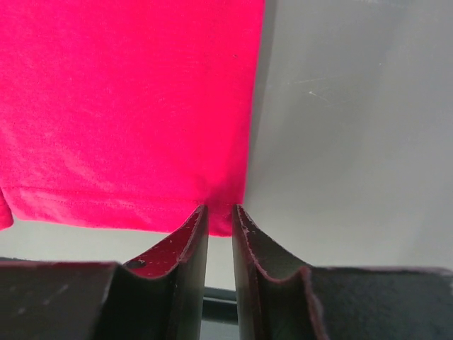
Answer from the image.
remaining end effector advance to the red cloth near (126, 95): 2.6 cm
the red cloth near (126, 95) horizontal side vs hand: left
